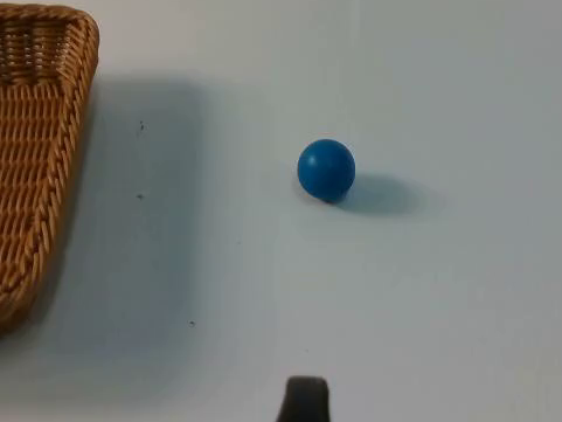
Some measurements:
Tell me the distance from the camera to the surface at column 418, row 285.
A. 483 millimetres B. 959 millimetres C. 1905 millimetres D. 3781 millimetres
A
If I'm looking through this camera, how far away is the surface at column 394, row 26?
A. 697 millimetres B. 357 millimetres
A
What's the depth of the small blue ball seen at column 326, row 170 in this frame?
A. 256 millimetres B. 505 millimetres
B
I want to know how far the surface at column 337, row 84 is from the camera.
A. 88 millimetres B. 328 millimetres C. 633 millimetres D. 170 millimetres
C
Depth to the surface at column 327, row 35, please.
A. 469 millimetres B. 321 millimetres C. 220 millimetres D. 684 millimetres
D
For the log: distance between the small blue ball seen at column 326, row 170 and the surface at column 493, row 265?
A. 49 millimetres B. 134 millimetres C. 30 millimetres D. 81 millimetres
B
